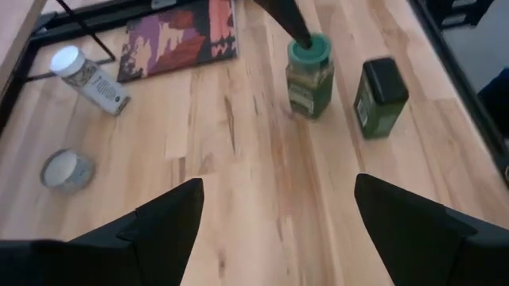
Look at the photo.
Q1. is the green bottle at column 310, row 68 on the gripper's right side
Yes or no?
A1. Yes

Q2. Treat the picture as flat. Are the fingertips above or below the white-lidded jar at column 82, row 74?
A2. Below

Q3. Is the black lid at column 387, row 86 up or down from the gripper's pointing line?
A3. Up

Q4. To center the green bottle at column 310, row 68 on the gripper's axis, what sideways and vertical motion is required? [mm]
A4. Right by 44 mm; up by 40 mm

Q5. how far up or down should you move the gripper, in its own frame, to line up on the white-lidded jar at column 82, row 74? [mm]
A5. Up by 28 mm

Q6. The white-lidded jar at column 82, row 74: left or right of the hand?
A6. Left

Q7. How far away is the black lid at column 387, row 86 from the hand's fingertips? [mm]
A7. 202 mm

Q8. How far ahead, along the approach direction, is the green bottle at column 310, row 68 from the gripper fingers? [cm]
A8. 17.4 cm

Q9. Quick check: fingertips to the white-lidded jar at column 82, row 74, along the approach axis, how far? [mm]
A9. 262 mm

